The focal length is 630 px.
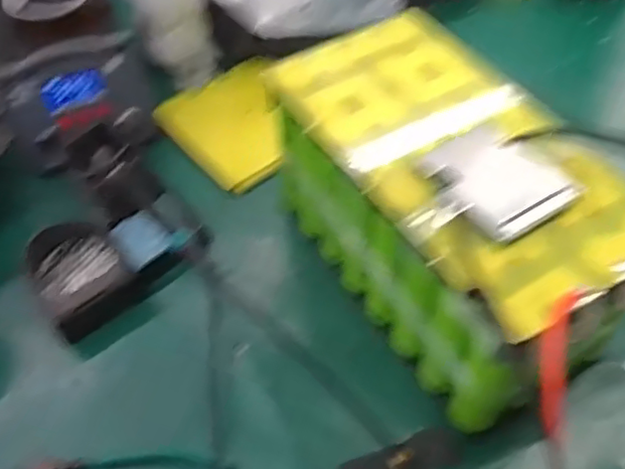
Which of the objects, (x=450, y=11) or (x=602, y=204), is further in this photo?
(x=450, y=11)

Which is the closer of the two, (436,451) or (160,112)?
(436,451)

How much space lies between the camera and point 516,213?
36.7 cm

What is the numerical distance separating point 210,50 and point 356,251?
34.2 centimetres

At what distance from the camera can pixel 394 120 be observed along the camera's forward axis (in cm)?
44.1

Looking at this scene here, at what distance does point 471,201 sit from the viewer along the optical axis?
0.373m

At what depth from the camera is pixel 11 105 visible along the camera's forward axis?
0.561m

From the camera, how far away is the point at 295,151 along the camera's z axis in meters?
0.493

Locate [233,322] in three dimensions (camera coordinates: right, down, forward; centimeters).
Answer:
(-6.2, 7.0, 50.0)

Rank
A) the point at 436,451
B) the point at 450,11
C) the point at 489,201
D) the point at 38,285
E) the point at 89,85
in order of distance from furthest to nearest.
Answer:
the point at 450,11 → the point at 89,85 → the point at 38,285 → the point at 436,451 → the point at 489,201

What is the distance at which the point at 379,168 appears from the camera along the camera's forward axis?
1.314ft

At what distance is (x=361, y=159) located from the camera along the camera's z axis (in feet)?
1.333

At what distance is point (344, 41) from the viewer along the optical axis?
1.630 feet

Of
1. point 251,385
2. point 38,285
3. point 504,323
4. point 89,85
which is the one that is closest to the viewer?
point 504,323

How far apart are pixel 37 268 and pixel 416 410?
335 mm

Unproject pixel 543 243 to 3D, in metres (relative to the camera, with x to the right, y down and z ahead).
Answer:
(0.134, 0.005, 0.364)

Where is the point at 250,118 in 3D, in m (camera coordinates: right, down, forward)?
(-0.064, -0.120, 0.651)

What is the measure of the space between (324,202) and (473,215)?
13.6 cm

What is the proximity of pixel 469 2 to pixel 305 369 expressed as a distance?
518 mm

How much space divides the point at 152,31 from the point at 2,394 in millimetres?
375

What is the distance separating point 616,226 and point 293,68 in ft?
0.811

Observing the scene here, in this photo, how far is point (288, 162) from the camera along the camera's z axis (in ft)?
1.689

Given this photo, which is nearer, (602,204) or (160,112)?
(602,204)
